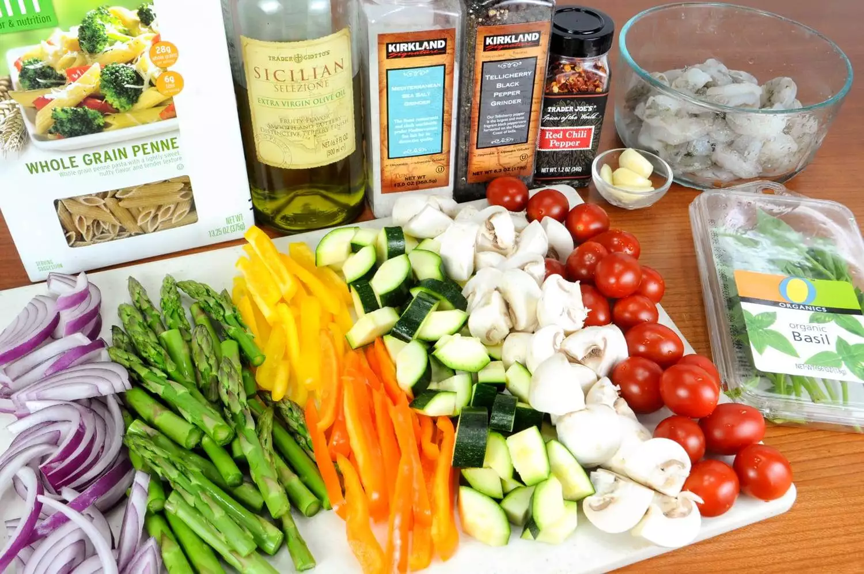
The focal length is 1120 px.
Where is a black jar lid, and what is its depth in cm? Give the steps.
Pixel: (580, 32)
Opposite edges: (552, 31), (614, 33)
Apparent span = √((614 − 552)² + (33 − 31)²) = 62 px
Physical span ≈ 4.2 cm
Depth = focal length × physical span / apparent span = 1120 × 4.2 / 62 = 75.9 cm
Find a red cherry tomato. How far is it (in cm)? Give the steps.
Pixel: (732, 428)
Opposite edges: (705, 434), (764, 421)
Apparent span = √((764 − 705)² + (434 − 421)²) = 60 px
Physical span ≈ 3.4 cm
Depth = focal length × physical span / apparent span = 1120 × 3.4 / 60 = 63.5 cm
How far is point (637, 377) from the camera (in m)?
0.646
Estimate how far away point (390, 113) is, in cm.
74.2
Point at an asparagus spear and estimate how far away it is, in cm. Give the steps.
Pixel: (250, 438)
Opposite edges: (222, 357), (279, 516)
Apparent span = √((279 − 222)² + (516 − 357)²) = 169 px
Physical span ≈ 9.4 cm
Depth = focal length × physical span / apparent span = 1120 × 9.4 / 169 = 62.3 cm
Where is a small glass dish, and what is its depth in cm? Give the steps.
Pixel: (628, 195)
Opposite edges: (591, 176), (671, 184)
Apparent span = √((671 − 591)² + (184 − 176)²) = 80 px
Physical span ≈ 5.9 cm
Depth = focal length × physical span / apparent span = 1120 × 5.9 / 80 = 82.6 cm
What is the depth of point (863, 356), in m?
0.687
